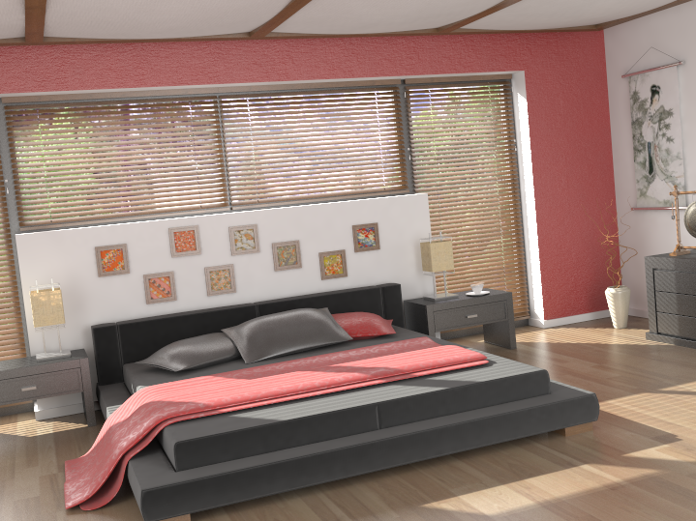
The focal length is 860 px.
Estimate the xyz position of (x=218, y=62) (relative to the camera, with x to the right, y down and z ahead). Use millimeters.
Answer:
(-901, -1380, 5997)

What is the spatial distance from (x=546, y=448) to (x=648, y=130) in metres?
3.61

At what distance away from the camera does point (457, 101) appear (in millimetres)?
6911

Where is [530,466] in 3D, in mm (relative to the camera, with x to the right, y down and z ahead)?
(807, 909, 3766)

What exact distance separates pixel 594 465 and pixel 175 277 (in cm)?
321

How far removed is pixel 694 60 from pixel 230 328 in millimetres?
3836

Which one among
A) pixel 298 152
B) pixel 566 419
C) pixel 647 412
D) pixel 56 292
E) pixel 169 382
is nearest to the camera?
pixel 566 419

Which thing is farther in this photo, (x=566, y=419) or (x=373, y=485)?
(x=566, y=419)

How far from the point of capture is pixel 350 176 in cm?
663

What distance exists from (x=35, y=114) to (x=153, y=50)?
0.90 m

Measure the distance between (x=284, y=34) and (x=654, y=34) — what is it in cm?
288

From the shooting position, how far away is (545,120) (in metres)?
6.93

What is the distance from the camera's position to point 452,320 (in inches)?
241

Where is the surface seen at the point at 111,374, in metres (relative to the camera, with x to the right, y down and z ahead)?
(-1.51, 0.73, 5.57)

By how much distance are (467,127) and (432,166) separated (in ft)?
1.58

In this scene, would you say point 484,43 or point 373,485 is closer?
point 373,485

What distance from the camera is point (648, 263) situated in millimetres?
6073

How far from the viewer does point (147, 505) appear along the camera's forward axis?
11.2ft

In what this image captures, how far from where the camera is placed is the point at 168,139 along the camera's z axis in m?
6.08

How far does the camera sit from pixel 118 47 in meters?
5.76

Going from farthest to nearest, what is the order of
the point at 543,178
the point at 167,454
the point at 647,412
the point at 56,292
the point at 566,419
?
1. the point at 543,178
2. the point at 56,292
3. the point at 647,412
4. the point at 566,419
5. the point at 167,454

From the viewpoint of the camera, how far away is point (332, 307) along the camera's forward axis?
6064mm

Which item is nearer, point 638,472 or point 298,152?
point 638,472
